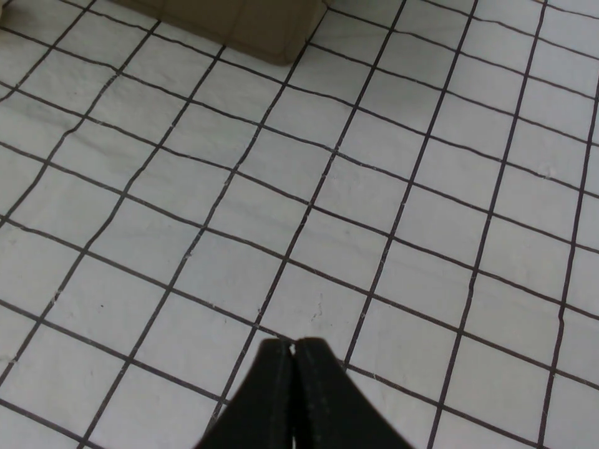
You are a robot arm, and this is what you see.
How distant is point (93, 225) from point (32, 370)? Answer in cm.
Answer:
8.0
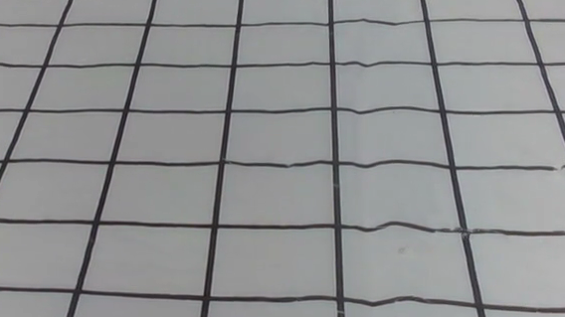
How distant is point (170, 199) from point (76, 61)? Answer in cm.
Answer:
11.2
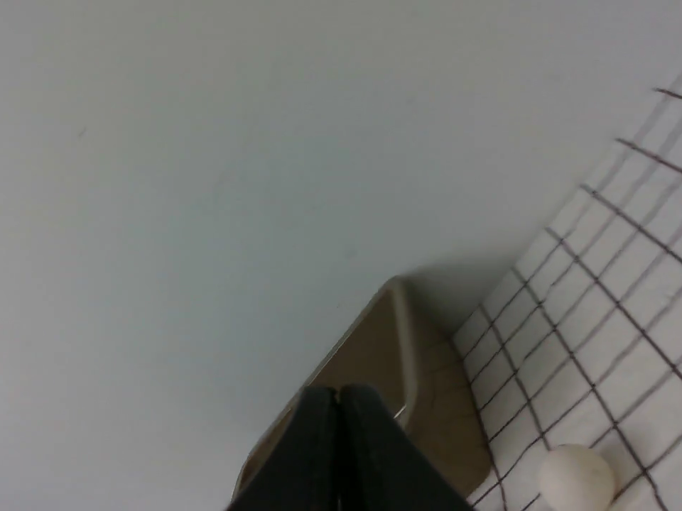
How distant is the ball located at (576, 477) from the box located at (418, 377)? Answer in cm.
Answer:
12.7
